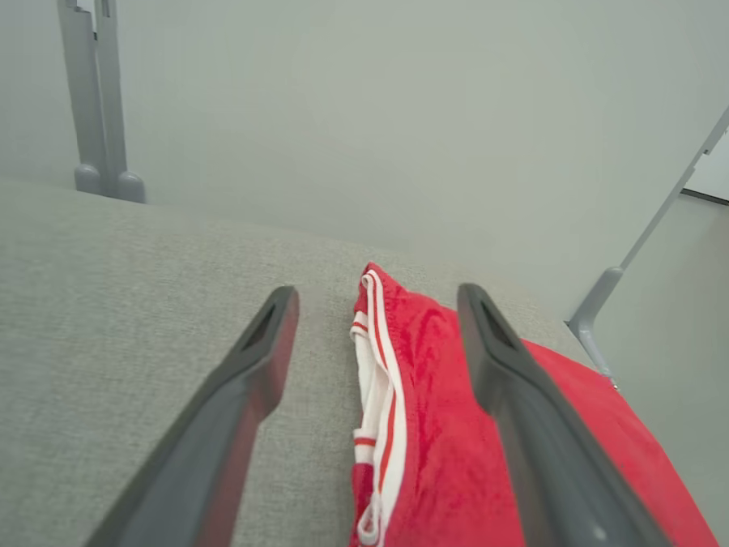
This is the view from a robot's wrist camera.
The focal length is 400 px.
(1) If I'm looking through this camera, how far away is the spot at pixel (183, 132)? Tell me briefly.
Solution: Depth: 62.2 cm.
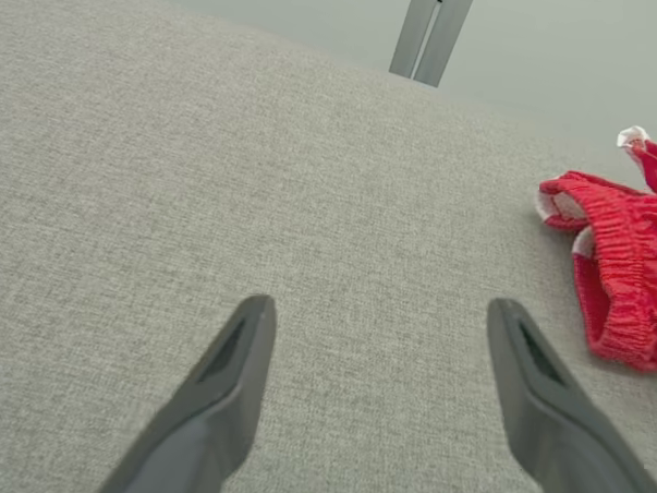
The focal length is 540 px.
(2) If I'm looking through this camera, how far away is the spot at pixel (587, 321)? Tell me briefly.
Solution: Depth: 22.7 cm.
